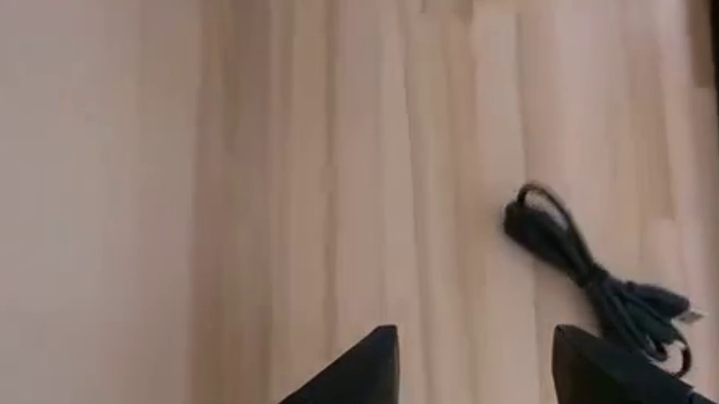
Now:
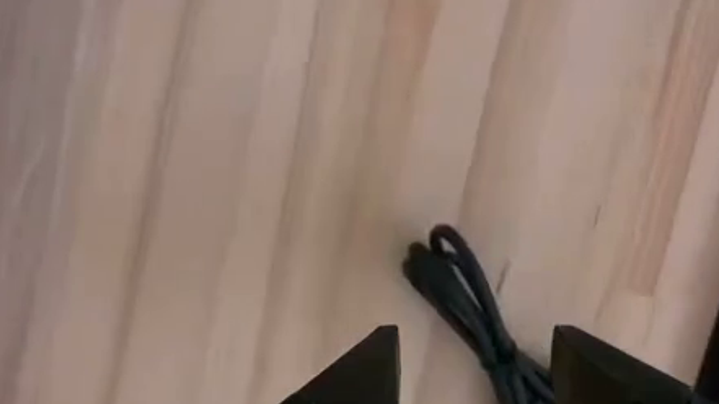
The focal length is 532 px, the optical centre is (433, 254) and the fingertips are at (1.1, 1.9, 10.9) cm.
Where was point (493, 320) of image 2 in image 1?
[582, 246]
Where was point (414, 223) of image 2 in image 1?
[501, 192]
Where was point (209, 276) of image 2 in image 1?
[378, 252]
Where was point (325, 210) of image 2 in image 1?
[441, 194]
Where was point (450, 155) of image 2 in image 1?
[509, 139]
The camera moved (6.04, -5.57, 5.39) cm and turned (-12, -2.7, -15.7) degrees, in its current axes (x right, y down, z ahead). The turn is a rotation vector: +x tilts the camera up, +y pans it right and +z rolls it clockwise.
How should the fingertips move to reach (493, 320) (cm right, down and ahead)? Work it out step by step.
In image 1: (582, 246)
Lens distortion: small
With the camera's turn undone = (582, 246) rotated by (12, 2.7, 15.7) degrees = (624, 179)
Shift in y = 179 − 320 = -141 px
Pixels from centre = 179 − 254 = -75 px
Depth = (focal length × move down − pixels from centre × move ahead) ÷ shift = (532 × (-5.57) − (-75) × 5.39) ÷ (-141) = (-2963.24 − (-404.25)) ÷ (-141) = -2558.99 ÷ (-141) = 18.1 cm
Right of the camera = (x − centre x) × depth ÷ focal length = (493 − 433) × 18.1 ÷ 532 = 2.0 cm
Down from the camera = (y − centre y) × depth ÷ focal length = (320 − 254) × 18.1 ÷ 532 = 2.2 cm
Offset = (right, down, depth) − fingertips = (2.0, 2.2, 18.1) − (1.1, 1.9, 10.9) = (0.9, 0.3, 7.2) cm
Between the fingers? no
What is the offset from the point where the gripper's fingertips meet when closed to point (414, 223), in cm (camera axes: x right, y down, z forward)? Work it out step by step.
In image 1: (501, 192)
Lens distortion: small
With the camera's turn undone = (501, 192) rotated by (12, 2.7, 15.7) degrees = (561, 101)
Shift in x = 561 − 414 = 147 px
Pixels from centre = 561 − 433 = 128 px
Depth = (focal length × move right − pixels from centre × move ahead) ÷ shift = (532 × 6.04 − 128 × 5.39) ÷ 147 = (3213.28 − 689.92) ÷ 147 = 2523.36 ÷ 147 = 17.2 cm
Right of the camera = (x − centre x) × depth ÷ focal length = (414 − 433) × 17.2 ÷ 532 = -0.6 cm
Down from the camera = (y − centre y) × depth ÷ focal length = (223 − 254) × 17.2 ÷ 532 = -1.0 cm
Offset = (right, down, depth) − fingertips = (-0.6, -1.0, 17.2) − (1.1, 1.9, 10.9) = (-1.7, -2.9, 6.3) cm
Between the fingers? no
